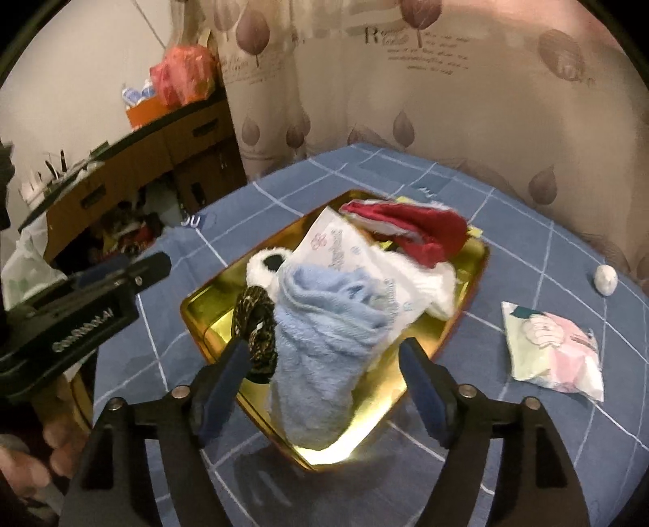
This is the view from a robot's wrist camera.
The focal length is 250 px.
1. Can you estimate how far point x=139, y=199 is from the shallow gold metal tray located at x=466, y=300? Use a full sentence.
Between the shallow gold metal tray located at x=466, y=300 and point x=139, y=199, the distance is 1093 mm.
2. How far from the camera would you say the shallow gold metal tray located at x=466, y=300 is? Use a full sentence.
From the lens, the shallow gold metal tray located at x=466, y=300 is about 162 mm away.
3. How far does point x=212, y=335 lie from the point of view of this shot? Use a full sentence.
Point x=212, y=335 is at a depth of 210 mm.
4. Of point x=224, y=217 and point x=139, y=199, which is a longer way from the camera? Use a full sentence.
Comparing point x=139, y=199 and point x=224, y=217, the more distant object is point x=139, y=199.
5. Give the depth of point x=241, y=329 relative to the camera. Use a full sentence.
From where the picture was taken, point x=241, y=329 is about 176 mm away.
6. Estimate how far from the lens point x=292, y=474 is. Use a full sentence.
Point x=292, y=474 sits 130 mm from the camera.
7. Estimate depth: point x=317, y=434. Use a full sentence.
The camera's distance to point x=317, y=434 comes out to 123 mm.
8. how far away is point x=341, y=326 from the camera in this shot
Use a full sentence.
Point x=341, y=326 is at a depth of 125 mm.
